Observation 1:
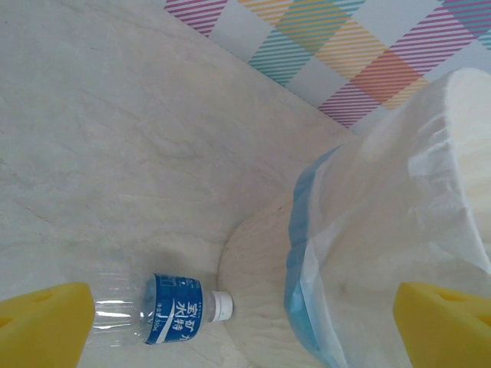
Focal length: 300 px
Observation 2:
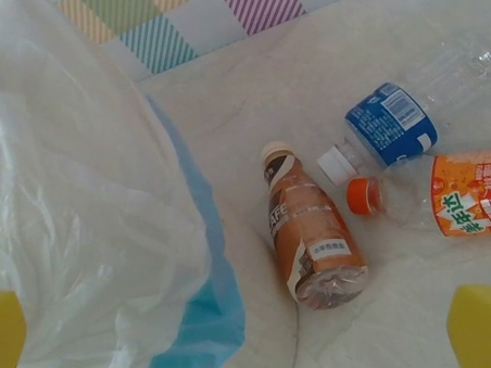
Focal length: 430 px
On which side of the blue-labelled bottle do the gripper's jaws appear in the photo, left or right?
Left
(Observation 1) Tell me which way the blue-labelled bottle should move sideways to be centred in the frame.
Right
